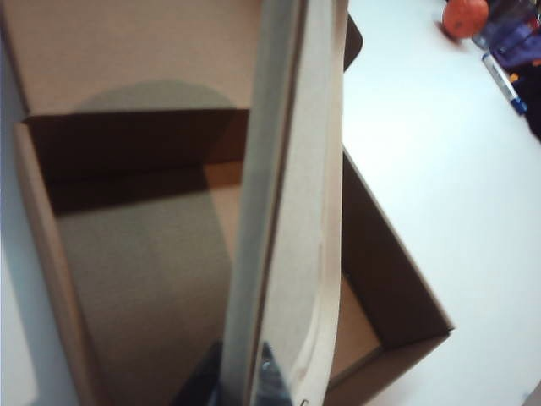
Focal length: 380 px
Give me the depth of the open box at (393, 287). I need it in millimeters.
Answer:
277 mm
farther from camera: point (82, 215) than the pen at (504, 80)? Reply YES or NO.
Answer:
NO
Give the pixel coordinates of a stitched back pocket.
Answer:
not in frame
